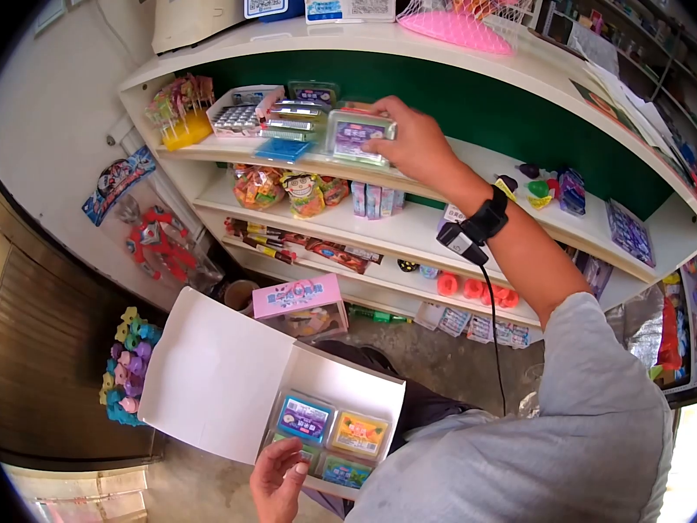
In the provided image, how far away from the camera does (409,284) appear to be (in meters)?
0.78

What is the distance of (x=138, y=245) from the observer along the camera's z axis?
0.59m

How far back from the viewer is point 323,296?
2.379ft

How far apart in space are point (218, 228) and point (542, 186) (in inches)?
36.34

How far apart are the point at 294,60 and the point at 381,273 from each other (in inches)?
25.04

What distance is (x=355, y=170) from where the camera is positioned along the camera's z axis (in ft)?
1.27

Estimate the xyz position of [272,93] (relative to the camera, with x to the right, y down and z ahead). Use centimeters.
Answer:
(-14.2, -30.7, 41.0)

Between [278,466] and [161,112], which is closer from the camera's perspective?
[278,466]

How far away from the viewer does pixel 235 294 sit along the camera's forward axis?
928 mm

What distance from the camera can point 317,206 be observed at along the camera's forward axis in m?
0.61

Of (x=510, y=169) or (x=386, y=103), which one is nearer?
(x=386, y=103)

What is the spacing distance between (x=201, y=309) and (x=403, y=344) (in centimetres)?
80.7

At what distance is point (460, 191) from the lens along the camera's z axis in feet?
0.93

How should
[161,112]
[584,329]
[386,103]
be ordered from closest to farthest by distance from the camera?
[584,329] → [386,103] → [161,112]

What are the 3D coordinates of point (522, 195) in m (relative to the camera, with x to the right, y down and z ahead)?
(0.279, -0.109, 0.358)

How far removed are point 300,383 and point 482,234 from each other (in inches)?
16.55

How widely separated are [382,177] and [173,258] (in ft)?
2.30

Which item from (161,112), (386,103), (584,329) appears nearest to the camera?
(584,329)

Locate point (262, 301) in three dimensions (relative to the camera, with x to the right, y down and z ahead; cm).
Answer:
(-24.2, 11.0, 72.7)

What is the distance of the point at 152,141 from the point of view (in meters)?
0.45

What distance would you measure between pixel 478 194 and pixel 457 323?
2.385 ft

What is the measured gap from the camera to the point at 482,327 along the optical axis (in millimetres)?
883

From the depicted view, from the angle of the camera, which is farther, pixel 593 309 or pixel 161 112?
pixel 161 112
